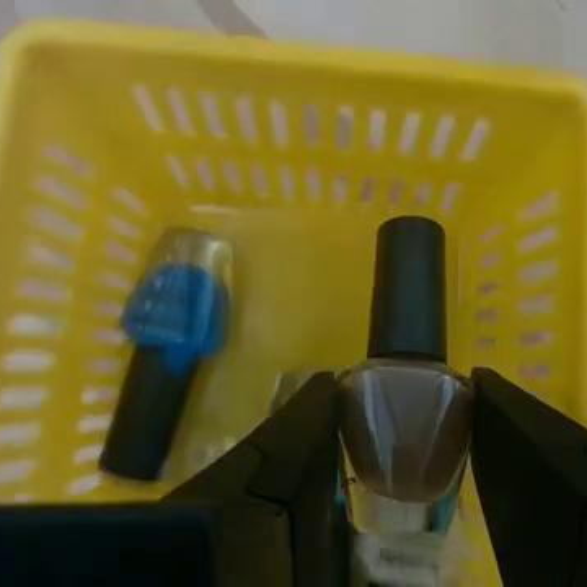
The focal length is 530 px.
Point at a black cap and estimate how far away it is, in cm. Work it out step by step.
Location: (406, 335)
Edge pixels: (374, 289), (444, 289)
Apparent size = 444 - 374 = 70 px
Actual size ≈ 1.5 cm
Distance from the camera = focal length * actual size / apparent size = 530 * 1.5 / 70 = 11.4 cm
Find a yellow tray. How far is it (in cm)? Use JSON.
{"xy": [268, 144], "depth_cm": 12.3}
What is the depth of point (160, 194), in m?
0.141
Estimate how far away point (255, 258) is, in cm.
15.0
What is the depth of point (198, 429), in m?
0.141
